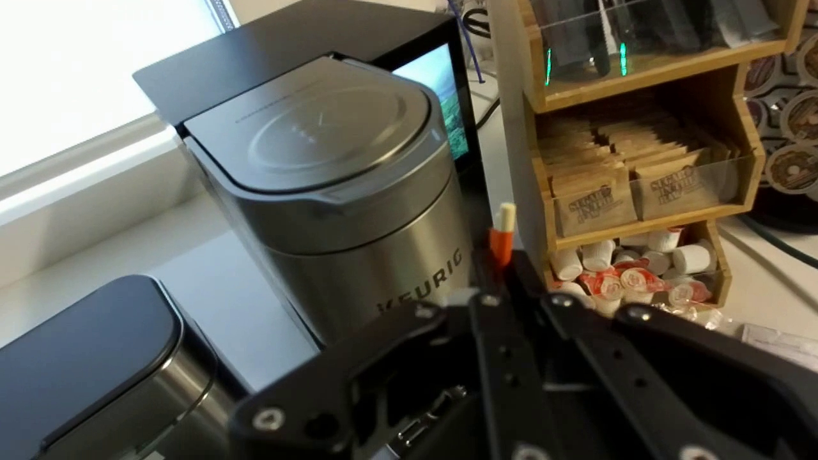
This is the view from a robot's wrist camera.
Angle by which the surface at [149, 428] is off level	90°
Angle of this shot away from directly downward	51°
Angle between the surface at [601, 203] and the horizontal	75°
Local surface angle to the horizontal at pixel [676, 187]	66°
